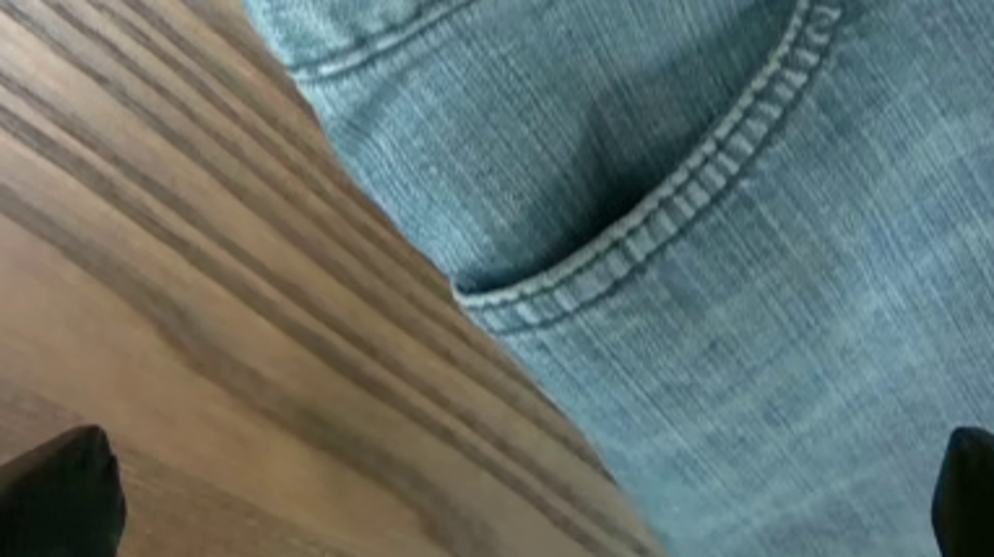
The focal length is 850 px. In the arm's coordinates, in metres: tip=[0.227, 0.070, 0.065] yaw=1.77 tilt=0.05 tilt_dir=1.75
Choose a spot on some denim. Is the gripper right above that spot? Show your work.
Denim: at (982, 29)
Where the gripper would land: (509, 167)
Error right in the picture: about 0.086 m
Error up in the picture: about 0.028 m
Picture right, in the arm's axes = (cos(yaw), sin(yaw)) = (cos(1.77), sin(1.77)) = (-0.198, 0.980)
Picture up, in the arm's axes = (-sin(yaw), cos(yaw)) = (-0.980, -0.198)
Move = error right * picture right + error up * picture up = 0.086 * (-0.198, 0.980) + 0.028 * (-0.980, -0.198) = (-0.044, 0.079) m
Target = tip + move = (0.227, 0.070) + (-0.044, 0.079) = (0.183, 0.149) m
Length of the move = sqrt((-0.044)^2 + 0.079^2) = 0.090 m
Lined up (within 0.02 m)? 0.090 >= 0.02, so no
